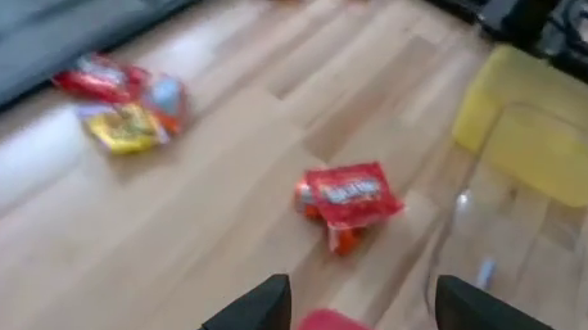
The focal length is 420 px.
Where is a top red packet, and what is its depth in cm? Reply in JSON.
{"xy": [357, 202], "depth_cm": 38.1}
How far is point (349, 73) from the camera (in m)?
0.524
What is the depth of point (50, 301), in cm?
32.3
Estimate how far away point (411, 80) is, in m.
0.539
